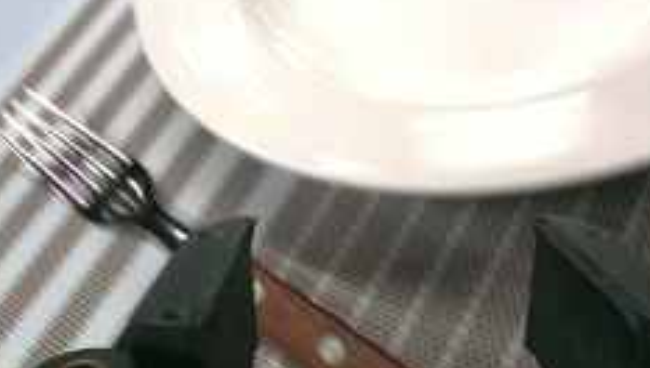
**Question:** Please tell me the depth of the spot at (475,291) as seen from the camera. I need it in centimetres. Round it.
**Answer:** 15 centimetres

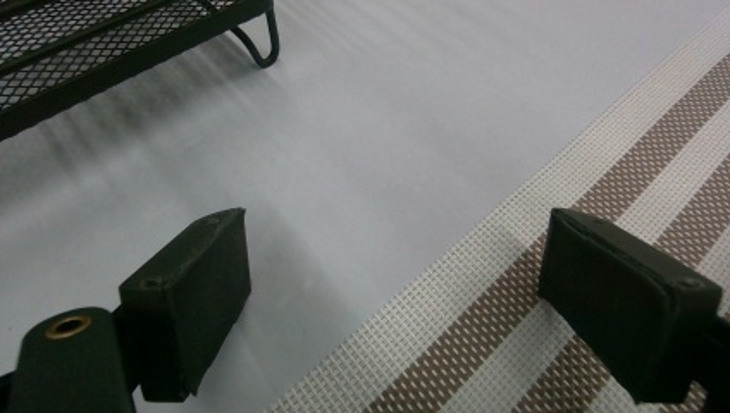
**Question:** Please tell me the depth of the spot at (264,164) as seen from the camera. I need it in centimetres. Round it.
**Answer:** 12 centimetres

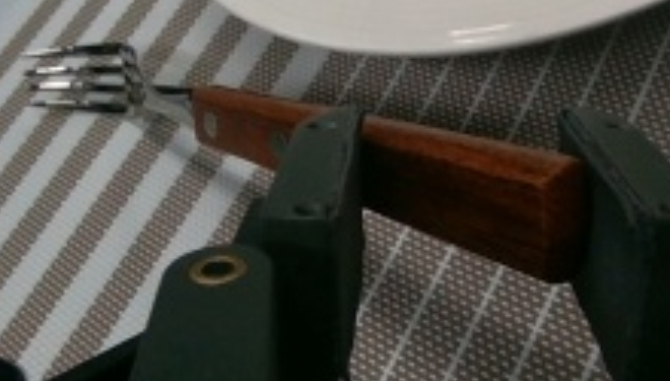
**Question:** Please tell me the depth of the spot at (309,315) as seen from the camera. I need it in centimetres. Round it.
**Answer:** 8 centimetres

